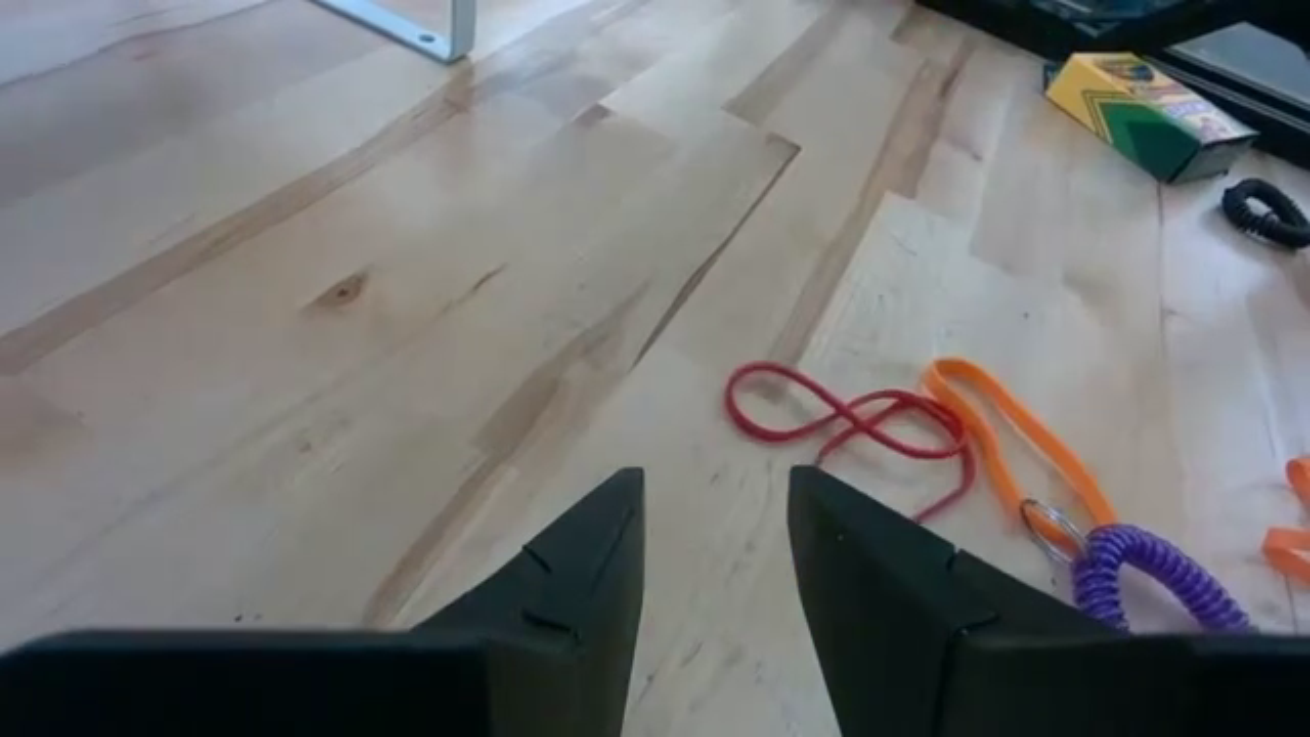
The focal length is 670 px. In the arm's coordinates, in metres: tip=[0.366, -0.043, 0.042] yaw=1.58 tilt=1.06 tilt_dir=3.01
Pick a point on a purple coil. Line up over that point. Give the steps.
Purple coil: pixel (1120, 543)
Going straight down, the gripper lands at: (642, 618)
Error right in the picture ~ 0.136 m
Error up in the picture ~ 0.028 m
Picture right, in the arm's axes = (cos(yaw), sin(yaw)) = (cos(1.58), sin(1.58)) = (-0.009, 1.000)
Picture up, in the arm's axes = (-sin(yaw), cos(yaw)) = (-1.000, -0.009)
Move = error right * picture right + error up * picture up = 0.136 * (-0.009, 1.000) + 0.028 * (-1.000, -0.009) = (-0.029, 0.136) m
New position = tip + move = (0.366, -0.043) + (-0.029, 0.136) = (0.337, 0.093) m
Length of the move = sqrt((-0.029)**2 + 0.136**2) = 0.139 m
Lined up before the move (within 0.02 m)? 0.139 >= 0.02, so no
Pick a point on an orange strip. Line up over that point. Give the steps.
Orange strip: pixel (952, 369)
Going straight down, the gripper lands at: (642, 618)
Error right in the picture ~ 0.111 m
Error up in the picture ~ 0.096 m
Picture right, in the arm's axes = (cos(yaw), sin(yaw)) = (cos(1.58), sin(1.58)) = (-0.009, 1.000)
Picture up, in the arm's axes = (-sin(yaw), cos(yaw)) = (-1.000, -0.009)
Move = error right * picture right + error up * picture up = 0.111 * (-0.009, 1.000) + 0.096 * (-1.000, -0.009) = (-0.097, 0.110) m
New position = tip + move = (0.366, -0.043) + (-0.097, 0.110) = (0.269, 0.067) m
Length of the move = sqrt((-0.097)**2 + 0.110**2) = 0.147 m
Lined up before the move (within 0.02 m)? 0.147 >= 0.02, so no
